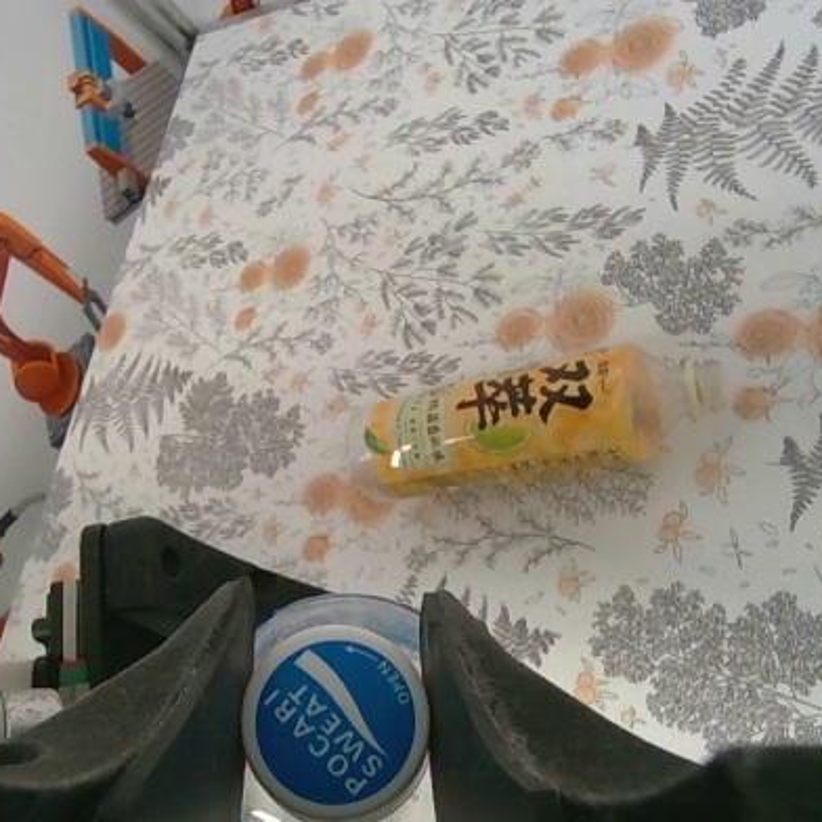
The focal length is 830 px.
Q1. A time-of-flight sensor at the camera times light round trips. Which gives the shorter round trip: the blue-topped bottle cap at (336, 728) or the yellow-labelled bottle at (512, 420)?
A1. the blue-topped bottle cap

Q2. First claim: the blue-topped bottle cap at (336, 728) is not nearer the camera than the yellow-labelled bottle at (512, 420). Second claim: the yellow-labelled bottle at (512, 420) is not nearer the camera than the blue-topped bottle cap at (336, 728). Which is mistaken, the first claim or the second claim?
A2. the first claim

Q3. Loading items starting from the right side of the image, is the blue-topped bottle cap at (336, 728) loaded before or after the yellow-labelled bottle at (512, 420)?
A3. after

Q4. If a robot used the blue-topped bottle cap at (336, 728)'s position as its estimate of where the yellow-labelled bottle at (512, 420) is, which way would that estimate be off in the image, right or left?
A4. left

